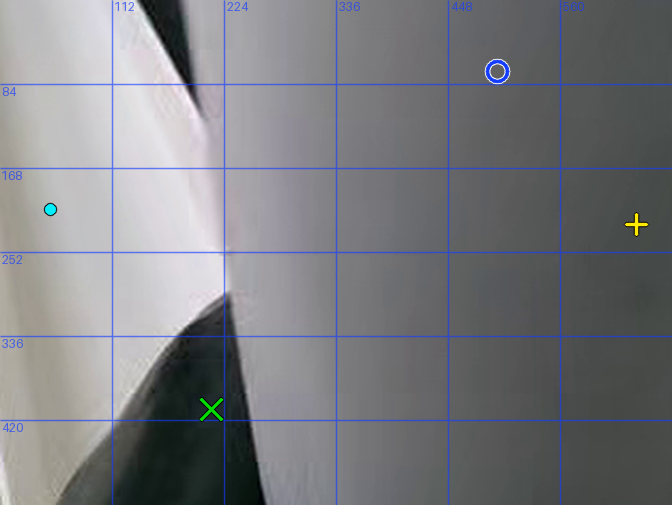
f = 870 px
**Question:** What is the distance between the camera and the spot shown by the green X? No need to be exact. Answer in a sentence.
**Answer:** The z-distance from the camera to the spot shown by the green X is 65 mm.

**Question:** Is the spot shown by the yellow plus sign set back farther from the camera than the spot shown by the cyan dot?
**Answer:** Nope

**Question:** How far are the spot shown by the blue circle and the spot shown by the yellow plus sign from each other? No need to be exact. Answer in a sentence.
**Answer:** The vector from the spot shown by the blue circle to the spot shown by the yellow plus sign has a length of 12 mm.

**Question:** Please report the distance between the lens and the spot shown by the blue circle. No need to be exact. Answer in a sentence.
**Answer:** The estimated depth of the spot shown by the blue circle from the camera is 45 mm.

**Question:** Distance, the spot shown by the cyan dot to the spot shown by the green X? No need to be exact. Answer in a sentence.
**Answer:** The spot shown by the cyan dot and the spot shown by the green X are 188 mm apart.

